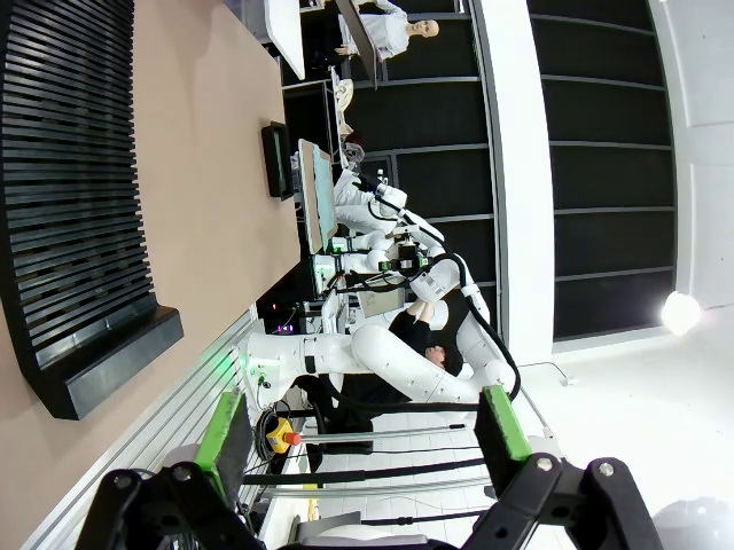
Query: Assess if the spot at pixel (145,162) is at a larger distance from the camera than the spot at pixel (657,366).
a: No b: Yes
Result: a
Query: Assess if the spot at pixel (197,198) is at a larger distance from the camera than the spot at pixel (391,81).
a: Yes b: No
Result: b
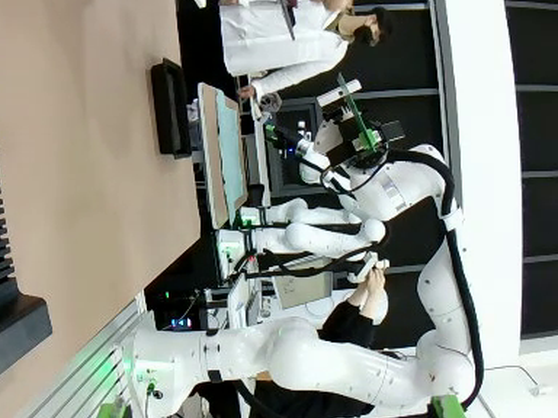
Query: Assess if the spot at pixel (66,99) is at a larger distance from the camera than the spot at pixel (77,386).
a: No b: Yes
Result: a
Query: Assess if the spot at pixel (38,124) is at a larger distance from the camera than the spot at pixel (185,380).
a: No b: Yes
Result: a
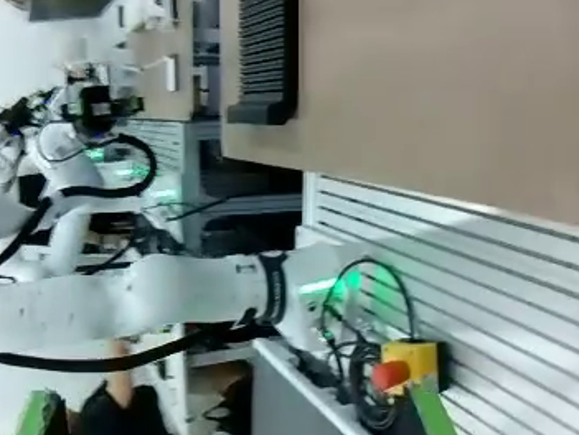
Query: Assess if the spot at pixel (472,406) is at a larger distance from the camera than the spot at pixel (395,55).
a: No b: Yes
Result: b
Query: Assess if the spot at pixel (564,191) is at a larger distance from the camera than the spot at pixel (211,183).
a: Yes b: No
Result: b
